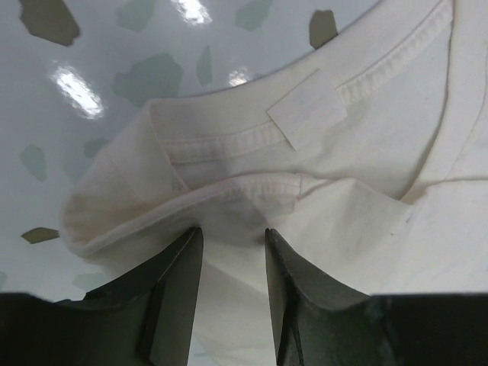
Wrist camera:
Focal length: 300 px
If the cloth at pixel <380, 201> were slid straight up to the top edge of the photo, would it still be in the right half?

yes

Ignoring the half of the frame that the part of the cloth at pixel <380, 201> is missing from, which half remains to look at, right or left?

right

